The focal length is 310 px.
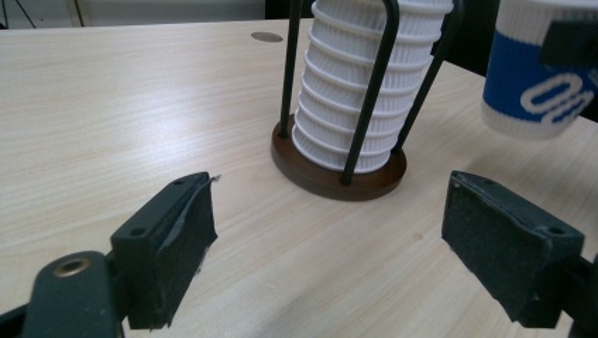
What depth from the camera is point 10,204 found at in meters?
0.165

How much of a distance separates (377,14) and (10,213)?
0.712 ft

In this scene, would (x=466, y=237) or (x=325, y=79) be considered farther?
(x=325, y=79)

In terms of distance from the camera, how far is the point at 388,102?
7.23 inches

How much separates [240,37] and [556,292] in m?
0.461

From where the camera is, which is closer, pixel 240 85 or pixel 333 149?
pixel 333 149

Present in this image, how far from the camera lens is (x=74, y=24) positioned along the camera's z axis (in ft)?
4.163

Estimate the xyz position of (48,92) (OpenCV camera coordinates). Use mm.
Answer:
(-211, -65, 256)

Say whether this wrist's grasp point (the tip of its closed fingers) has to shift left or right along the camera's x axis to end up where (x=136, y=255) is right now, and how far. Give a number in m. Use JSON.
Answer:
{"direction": "left", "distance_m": 0.043}

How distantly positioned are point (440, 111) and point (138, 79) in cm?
32.4

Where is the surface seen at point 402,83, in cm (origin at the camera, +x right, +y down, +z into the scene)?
(6.0, -5.0, 17.8)

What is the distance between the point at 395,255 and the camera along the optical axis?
17.9 centimetres

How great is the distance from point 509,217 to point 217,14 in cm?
187.3

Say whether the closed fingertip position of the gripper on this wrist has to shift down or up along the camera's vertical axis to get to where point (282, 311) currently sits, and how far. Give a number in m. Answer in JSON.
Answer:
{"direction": "down", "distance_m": 0.059}

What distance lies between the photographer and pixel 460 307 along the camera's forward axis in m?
0.159

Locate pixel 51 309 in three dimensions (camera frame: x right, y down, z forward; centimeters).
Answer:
(-4.1, 2.3, 5.0)

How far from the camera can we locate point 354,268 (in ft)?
0.550

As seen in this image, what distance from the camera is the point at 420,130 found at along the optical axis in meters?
0.307

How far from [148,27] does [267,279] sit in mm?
412

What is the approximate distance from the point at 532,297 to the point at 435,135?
0.259 m

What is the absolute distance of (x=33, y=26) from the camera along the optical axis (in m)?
1.188

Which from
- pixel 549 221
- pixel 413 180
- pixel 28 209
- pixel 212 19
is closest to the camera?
pixel 549 221

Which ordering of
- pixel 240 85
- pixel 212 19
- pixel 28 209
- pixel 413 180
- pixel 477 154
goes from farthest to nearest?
1. pixel 212 19
2. pixel 240 85
3. pixel 477 154
4. pixel 413 180
5. pixel 28 209

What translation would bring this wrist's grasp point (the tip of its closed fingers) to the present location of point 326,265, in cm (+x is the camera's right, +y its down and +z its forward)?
(0.5, 4.5, 5.3)

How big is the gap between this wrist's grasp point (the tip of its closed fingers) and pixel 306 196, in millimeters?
93

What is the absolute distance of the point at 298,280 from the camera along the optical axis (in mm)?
156

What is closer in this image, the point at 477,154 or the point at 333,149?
the point at 333,149
